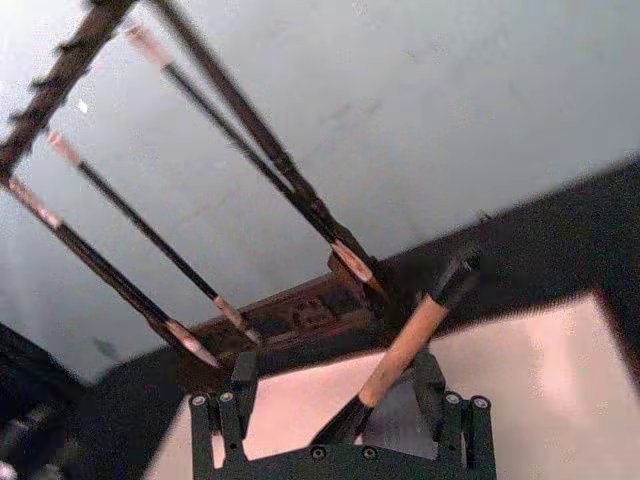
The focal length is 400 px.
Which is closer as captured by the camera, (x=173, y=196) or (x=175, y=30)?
(x=175, y=30)

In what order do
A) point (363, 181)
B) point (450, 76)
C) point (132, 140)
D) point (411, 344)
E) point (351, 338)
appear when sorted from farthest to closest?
point (132, 140), point (363, 181), point (351, 338), point (450, 76), point (411, 344)

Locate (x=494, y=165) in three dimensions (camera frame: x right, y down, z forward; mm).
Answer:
(176, -75, 390)

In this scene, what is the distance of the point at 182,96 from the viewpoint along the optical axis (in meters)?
0.428

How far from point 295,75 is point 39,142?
37.1 centimetres

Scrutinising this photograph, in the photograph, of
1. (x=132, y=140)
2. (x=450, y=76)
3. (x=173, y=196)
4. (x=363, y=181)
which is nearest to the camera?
(x=450, y=76)

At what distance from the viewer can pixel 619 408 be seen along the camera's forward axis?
0.220 m

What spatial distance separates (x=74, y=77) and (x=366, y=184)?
285 mm

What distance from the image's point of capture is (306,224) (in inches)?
19.50

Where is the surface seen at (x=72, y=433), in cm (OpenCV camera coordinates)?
(-45.3, 35.7, 72.1)

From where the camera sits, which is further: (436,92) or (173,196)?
(173,196)

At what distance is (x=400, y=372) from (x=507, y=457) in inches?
3.43

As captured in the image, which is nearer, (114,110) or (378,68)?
(378,68)

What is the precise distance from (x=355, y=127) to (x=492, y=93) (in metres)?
0.130

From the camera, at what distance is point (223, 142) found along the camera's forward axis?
1.480ft

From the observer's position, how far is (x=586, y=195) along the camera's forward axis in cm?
35.2

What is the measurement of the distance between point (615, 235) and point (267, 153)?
0.890 ft

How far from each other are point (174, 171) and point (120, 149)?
7.4 centimetres

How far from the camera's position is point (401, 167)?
41.7cm

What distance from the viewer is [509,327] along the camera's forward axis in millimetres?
298

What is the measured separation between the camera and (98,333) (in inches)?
31.42

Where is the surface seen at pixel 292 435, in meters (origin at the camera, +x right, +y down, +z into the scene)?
(-0.024, 0.184, 0.369)

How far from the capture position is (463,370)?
0.300 m
